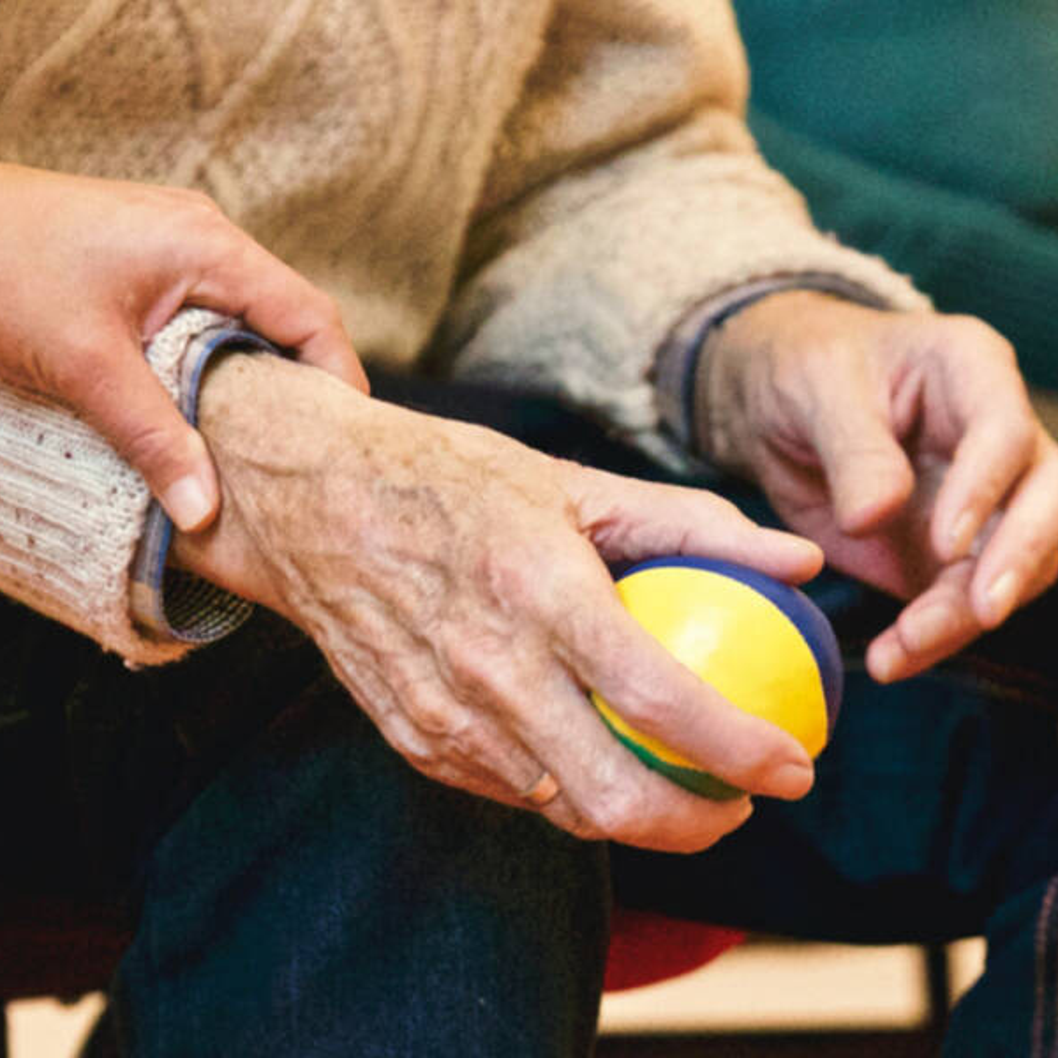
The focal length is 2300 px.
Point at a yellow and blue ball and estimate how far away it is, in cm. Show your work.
Pixel: (734, 655)
Opposite edges: (625, 570), (831, 729)
Size in the image = √((831 - 625)² + (729 - 570)²) = 260 px
Physical size ≈ 6.5 cm
Distance = focal length · physical size / size in the image = 2300 · 6.5 / 260 = 57.5 cm
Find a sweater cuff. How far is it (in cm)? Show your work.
Pixel: (152, 561)
Opposite edges: (173, 640), (216, 323)
Size in the image = √((216 - 173)² + (640 - 323)²) = 320 px
Physical size ≈ 8.7 cm
Distance = focal length · physical size / size in the image = 2300 · 8.7 / 320 = 62.5 cm
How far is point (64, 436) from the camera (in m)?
0.618
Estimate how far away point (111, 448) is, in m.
0.614
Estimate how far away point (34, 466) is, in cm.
62.0
